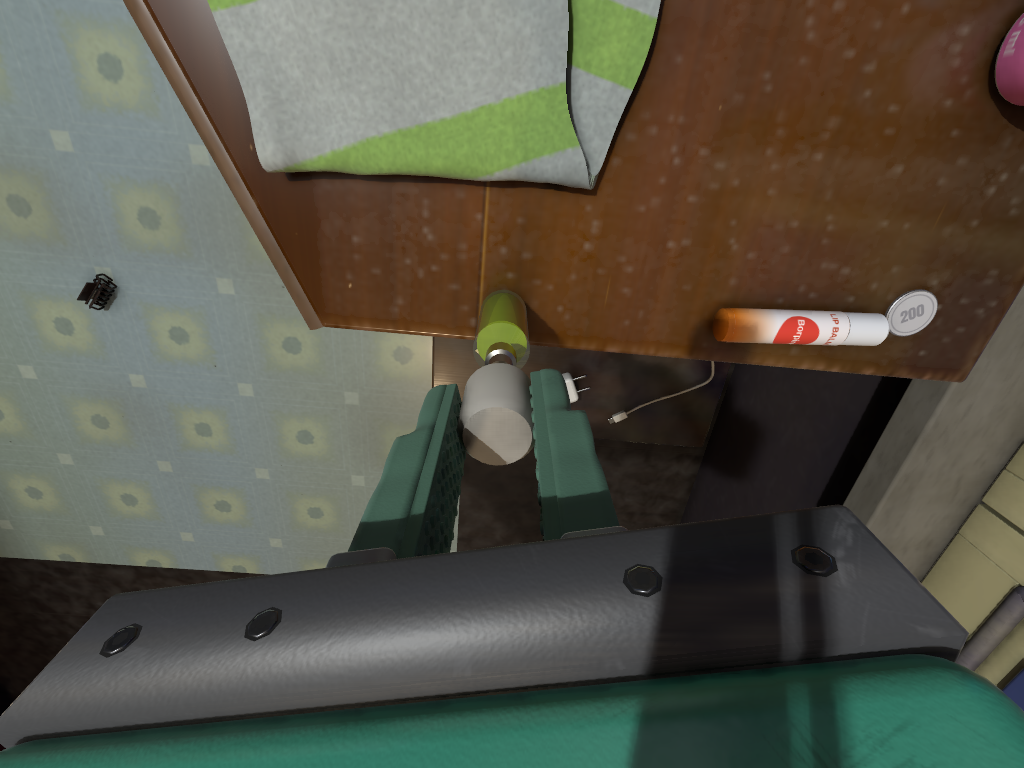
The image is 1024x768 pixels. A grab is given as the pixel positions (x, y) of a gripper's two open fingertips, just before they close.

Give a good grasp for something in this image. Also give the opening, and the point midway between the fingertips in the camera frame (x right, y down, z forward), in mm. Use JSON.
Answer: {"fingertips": [[782, 356], [804, 286]], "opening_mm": 40, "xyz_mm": [153, -33, 243]}

